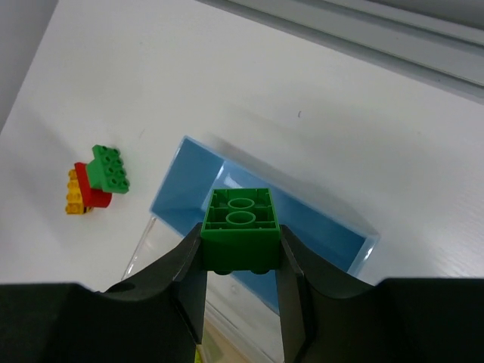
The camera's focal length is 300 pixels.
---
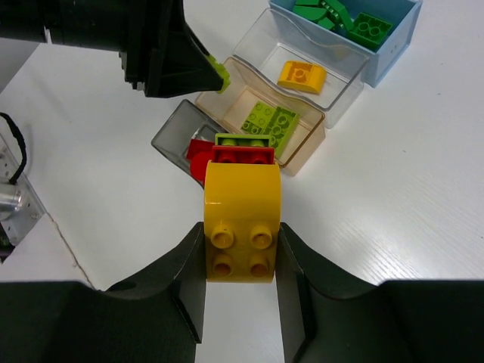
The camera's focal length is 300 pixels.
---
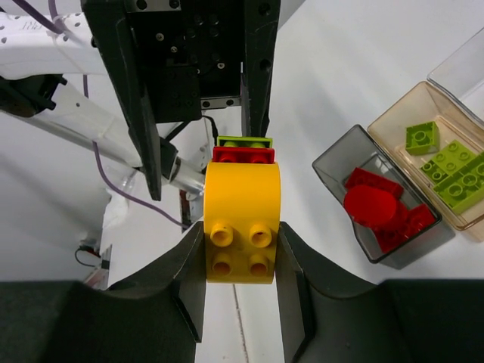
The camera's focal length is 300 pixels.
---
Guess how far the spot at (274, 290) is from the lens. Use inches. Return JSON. {"answer_in": 17.9}
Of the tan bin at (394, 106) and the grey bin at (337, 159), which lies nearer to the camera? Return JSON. {"answer": "tan bin"}
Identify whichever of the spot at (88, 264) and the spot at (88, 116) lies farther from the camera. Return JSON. {"answer": "spot at (88, 264)"}
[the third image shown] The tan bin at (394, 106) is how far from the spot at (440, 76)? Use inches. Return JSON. {"answer_in": 2.2}
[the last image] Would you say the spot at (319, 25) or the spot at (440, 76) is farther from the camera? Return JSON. {"answer": "spot at (319, 25)"}
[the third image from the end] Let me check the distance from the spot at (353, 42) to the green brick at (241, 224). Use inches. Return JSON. {"answer_in": 9.2}
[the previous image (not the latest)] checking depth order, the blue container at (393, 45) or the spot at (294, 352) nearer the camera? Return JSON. {"answer": "spot at (294, 352)"}
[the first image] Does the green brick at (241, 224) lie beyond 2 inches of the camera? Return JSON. {"answer": true}
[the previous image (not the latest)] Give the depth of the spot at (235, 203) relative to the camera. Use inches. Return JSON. {"answer_in": 4.8}
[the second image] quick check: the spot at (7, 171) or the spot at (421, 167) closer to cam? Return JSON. {"answer": "spot at (421, 167)"}
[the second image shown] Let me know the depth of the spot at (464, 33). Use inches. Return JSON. {"answer_in": 14.4}
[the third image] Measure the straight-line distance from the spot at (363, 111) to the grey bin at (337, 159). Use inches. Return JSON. {"answer_in": 4.3}
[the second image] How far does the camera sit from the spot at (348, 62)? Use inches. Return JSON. {"answer_in": 14.8}
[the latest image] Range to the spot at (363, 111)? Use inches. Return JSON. {"answer_in": 18.0}
